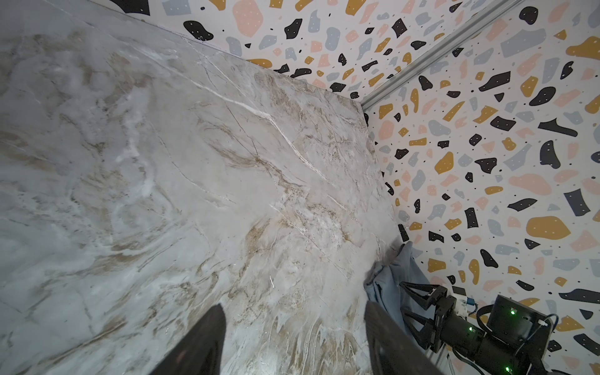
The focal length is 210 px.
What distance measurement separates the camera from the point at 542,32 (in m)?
0.464

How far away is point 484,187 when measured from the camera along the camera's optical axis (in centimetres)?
55.6

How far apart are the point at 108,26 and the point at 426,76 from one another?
2.408ft

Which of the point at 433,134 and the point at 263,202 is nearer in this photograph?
the point at 263,202

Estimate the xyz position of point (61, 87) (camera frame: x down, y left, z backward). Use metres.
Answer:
(-0.112, 0.257, -0.231)

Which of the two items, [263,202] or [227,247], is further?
[263,202]

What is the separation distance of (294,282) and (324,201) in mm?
177

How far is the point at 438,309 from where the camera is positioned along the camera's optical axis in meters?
0.413

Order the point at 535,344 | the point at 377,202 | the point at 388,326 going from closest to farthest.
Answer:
the point at 388,326 → the point at 535,344 → the point at 377,202

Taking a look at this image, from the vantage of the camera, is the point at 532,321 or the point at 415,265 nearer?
the point at 532,321

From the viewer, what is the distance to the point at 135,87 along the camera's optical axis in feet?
0.912

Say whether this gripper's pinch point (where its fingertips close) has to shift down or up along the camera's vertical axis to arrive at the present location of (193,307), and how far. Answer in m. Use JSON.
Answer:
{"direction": "down", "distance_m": 0.074}

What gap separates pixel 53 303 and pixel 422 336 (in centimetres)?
59.0

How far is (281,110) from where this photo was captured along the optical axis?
45.0 cm

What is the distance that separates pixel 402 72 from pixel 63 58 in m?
0.749

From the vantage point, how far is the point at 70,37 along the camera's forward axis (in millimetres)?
247

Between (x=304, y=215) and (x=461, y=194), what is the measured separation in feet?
1.595

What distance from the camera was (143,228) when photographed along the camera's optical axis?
243mm

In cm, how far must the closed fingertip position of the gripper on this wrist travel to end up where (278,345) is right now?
26.5

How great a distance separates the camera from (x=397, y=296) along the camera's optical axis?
1.721 ft

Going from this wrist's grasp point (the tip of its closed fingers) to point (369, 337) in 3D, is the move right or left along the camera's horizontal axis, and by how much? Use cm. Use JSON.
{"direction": "right", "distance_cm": 3.1}

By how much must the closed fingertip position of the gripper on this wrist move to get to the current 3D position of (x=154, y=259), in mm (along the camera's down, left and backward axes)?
(17, 163, -148)

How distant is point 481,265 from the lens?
1.876 feet

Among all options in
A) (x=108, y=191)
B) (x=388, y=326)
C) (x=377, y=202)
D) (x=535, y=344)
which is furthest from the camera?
(x=377, y=202)

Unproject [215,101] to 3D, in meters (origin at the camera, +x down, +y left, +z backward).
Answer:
(-0.147, 0.135, -0.351)

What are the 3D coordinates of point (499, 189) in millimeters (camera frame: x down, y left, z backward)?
(-15, -517, -535)

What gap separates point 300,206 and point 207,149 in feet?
0.621
